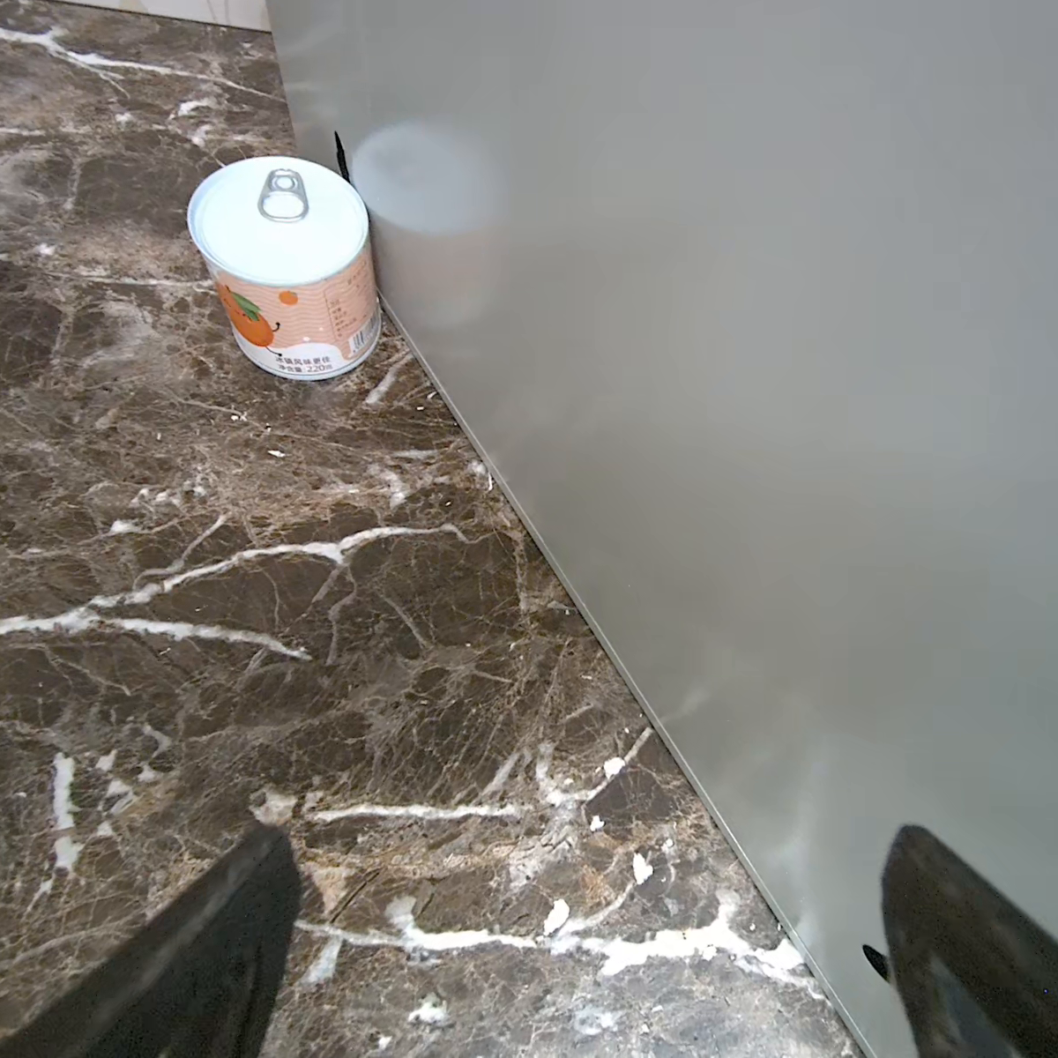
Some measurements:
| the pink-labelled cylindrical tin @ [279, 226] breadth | 2.8 in |
